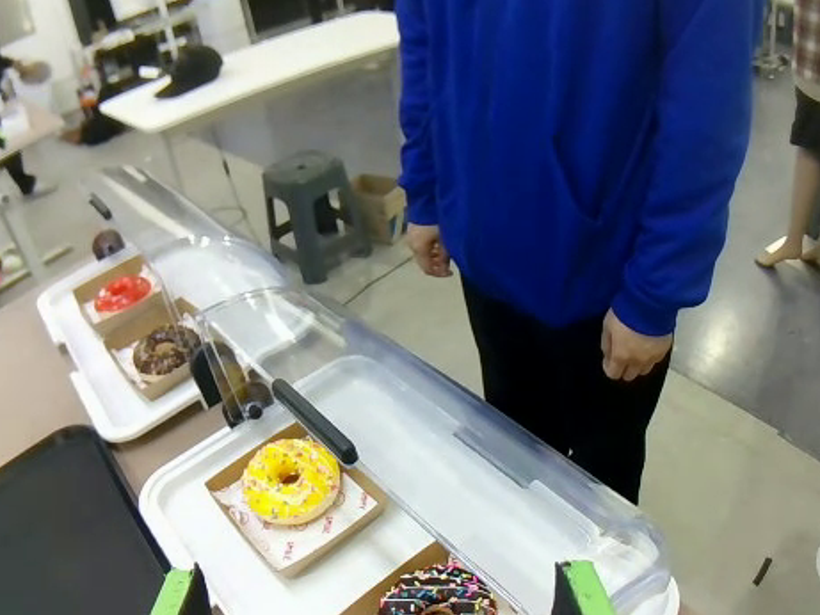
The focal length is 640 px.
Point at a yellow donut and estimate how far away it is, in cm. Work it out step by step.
Position in the image: (292, 479)
Edge pixels: (242, 482), (340, 482)
Size in the image = 340 - 242 = 98 px
True size ≈ 9.5 cm
Distance from the camera = focal length · true size / size in the image = 640 · 9.5 / 98 = 62.0 cm
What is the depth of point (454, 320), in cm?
225.8
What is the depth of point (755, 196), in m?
2.641
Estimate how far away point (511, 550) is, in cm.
42.2
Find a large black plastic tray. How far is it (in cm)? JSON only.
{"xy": [52, 567], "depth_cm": 58.0}
